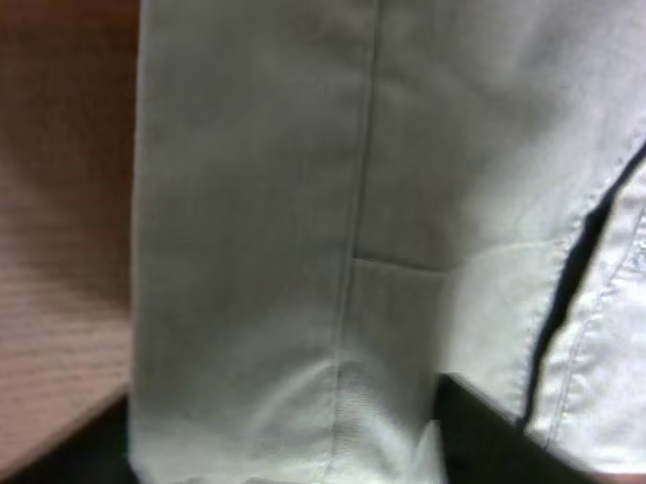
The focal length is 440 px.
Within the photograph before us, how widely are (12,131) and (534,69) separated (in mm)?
101

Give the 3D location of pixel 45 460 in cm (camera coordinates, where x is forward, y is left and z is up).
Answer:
(5.8, 3.9, -3.1)

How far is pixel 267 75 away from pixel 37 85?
44mm

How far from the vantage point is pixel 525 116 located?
8.9 centimetres

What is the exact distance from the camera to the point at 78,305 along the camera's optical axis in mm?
100

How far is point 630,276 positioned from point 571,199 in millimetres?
33

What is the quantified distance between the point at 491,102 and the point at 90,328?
103 millimetres

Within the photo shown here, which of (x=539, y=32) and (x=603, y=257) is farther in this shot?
(x=603, y=257)

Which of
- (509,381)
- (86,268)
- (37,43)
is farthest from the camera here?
(509,381)

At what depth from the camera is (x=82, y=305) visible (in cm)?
10.1

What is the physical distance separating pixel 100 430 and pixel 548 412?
120 millimetres

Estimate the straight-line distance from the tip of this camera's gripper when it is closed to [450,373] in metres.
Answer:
0.044

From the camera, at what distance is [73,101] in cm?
8.0

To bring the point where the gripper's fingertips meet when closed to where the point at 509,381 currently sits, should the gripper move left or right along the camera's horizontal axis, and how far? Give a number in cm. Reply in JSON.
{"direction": "right", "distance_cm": 5.8}

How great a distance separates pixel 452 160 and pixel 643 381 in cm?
11.1

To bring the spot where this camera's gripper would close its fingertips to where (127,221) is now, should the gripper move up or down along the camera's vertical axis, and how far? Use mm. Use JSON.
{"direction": "up", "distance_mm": 38}

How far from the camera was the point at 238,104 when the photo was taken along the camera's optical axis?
7.4 centimetres

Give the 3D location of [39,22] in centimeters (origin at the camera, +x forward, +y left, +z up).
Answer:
(7.3, 5.0, 3.9)

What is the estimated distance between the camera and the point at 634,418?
0.149 m

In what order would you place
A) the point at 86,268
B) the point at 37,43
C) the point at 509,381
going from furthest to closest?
1. the point at 509,381
2. the point at 86,268
3. the point at 37,43

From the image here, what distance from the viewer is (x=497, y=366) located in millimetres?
118

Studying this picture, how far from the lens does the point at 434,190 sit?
0.089 m

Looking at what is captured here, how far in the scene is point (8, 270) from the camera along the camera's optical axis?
9.2 centimetres

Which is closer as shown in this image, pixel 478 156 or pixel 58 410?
pixel 478 156

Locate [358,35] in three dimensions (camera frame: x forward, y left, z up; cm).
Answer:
(7.5, -0.6, 3.5)

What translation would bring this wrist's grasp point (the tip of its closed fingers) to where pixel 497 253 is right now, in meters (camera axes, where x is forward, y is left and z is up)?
(0.007, -0.047, 0.031)

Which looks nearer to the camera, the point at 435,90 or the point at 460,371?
the point at 435,90
